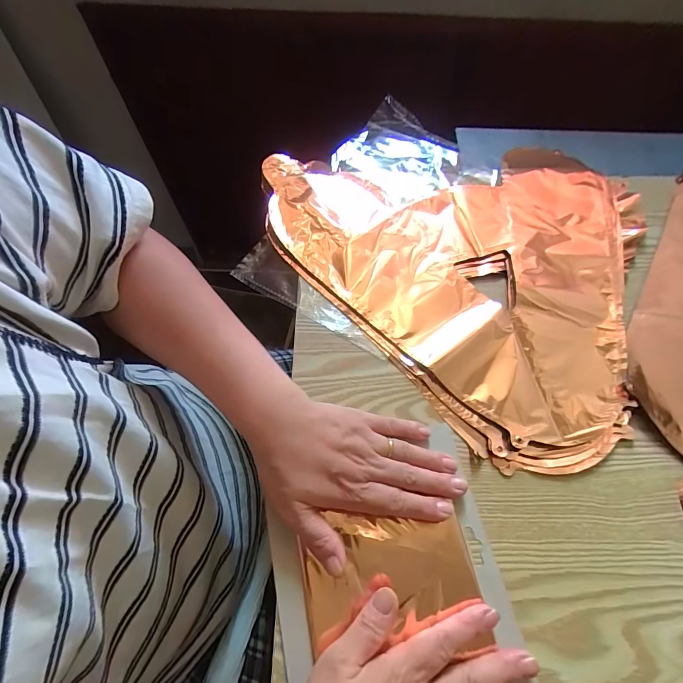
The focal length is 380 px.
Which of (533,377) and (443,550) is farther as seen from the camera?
(533,377)

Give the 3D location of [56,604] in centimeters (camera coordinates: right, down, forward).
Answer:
(-14.7, 13.6, 19.5)

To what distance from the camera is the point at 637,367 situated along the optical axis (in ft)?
1.166

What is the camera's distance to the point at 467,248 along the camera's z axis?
0.409 m

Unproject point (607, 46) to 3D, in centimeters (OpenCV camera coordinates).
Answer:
(54.3, -60.2, 77.1)

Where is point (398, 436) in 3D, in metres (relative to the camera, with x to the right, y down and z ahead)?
(0.048, 0.079, 0.316)

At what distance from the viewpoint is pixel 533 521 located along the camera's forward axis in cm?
30.3

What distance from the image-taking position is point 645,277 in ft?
1.362

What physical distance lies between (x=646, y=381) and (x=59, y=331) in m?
0.473

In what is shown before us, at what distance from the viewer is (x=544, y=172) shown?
0.481 metres

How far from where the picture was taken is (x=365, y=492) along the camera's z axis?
0.285 m

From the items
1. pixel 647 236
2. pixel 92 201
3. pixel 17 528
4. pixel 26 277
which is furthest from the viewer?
pixel 647 236

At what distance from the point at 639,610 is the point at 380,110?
22.08 inches

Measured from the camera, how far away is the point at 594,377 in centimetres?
34.9

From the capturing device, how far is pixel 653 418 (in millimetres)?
336

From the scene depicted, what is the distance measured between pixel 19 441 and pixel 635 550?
419mm

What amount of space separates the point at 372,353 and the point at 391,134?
0.314 meters

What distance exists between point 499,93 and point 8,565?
1059mm

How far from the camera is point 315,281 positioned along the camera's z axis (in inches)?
15.41

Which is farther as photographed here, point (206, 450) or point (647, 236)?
point (647, 236)

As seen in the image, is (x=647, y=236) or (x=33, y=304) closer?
(x=33, y=304)

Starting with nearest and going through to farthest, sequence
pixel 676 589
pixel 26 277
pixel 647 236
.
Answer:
pixel 26 277, pixel 676 589, pixel 647 236

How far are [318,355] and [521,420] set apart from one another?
0.623 feet
